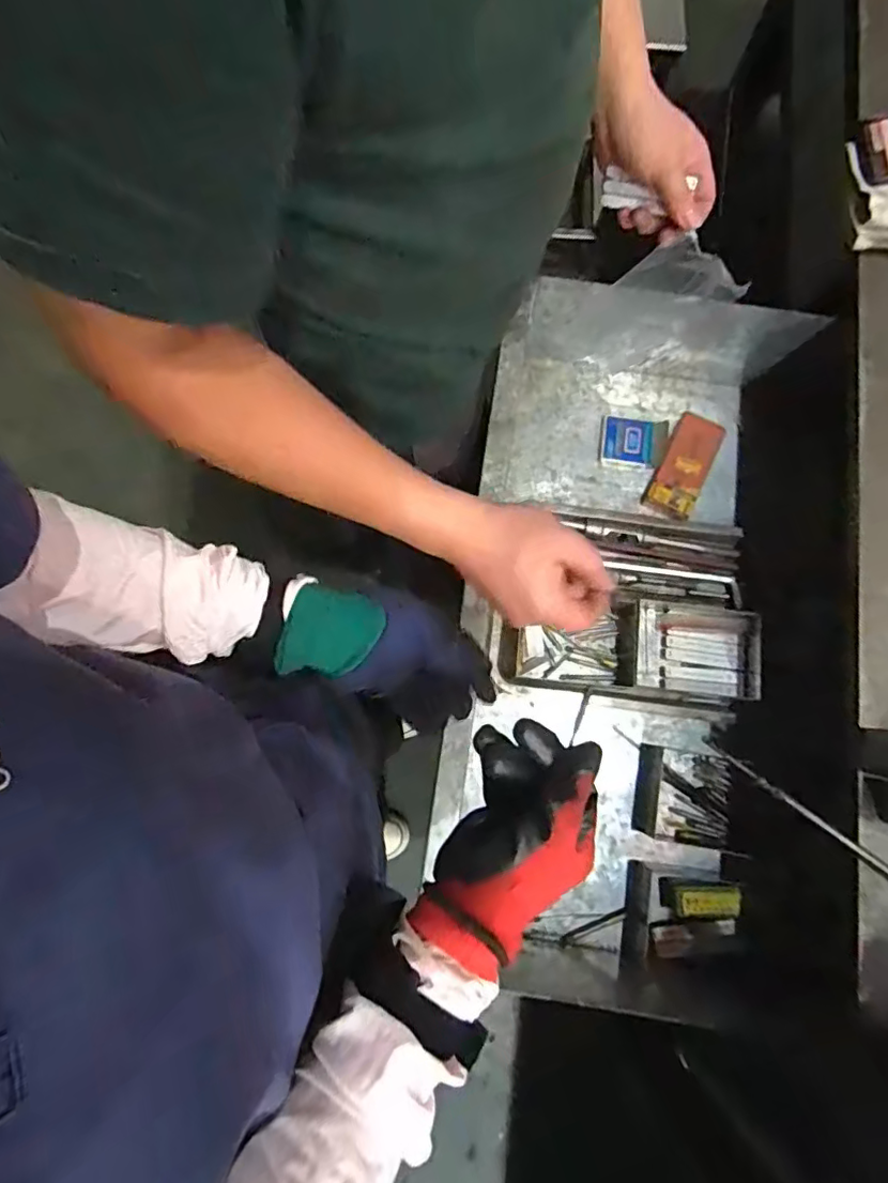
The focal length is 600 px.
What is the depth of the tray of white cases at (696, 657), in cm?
77.4
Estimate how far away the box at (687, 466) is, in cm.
82.7
